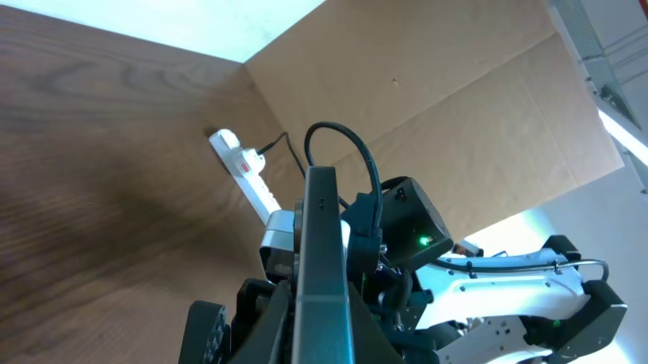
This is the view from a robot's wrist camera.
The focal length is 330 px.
Question: How far back from the lens is point [168, 30] (cm)? Roughly is fine.
Answer: 64 cm

Question: How far back from the lens is point [214, 83] (cm)? Roughly is fine.
Answer: 79 cm

Question: How far back from the lens is point [128, 277] (cm)? Roughly is fine.
Answer: 35 cm

Question: How far back from the lens is point [274, 94] (cm)? Roughly is fine.
Answer: 103 cm

Question: How far back from the lens is point [62, 263] (cm)? Roughly is fine.
Answer: 30 cm

Question: How far back from the lens is point [220, 42] (cm)? Roughly is fine.
Answer: 82 cm

